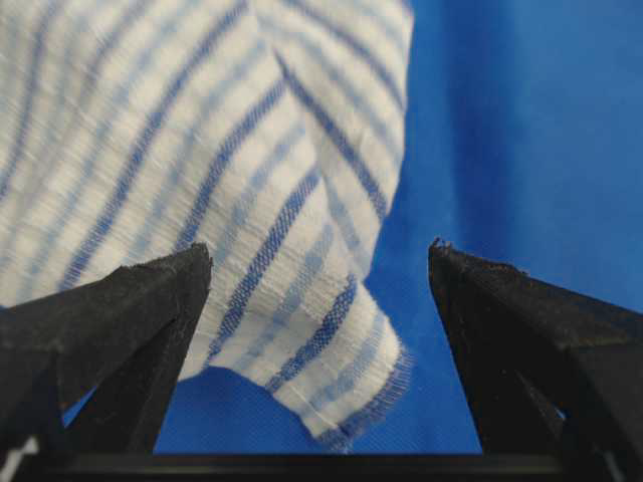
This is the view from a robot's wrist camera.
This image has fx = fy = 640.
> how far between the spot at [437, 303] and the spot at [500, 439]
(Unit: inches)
1.7 inches
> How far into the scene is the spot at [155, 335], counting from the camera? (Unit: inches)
5.5 inches
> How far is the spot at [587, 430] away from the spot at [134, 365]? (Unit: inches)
3.5 inches
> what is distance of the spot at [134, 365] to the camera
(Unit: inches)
5.3 inches
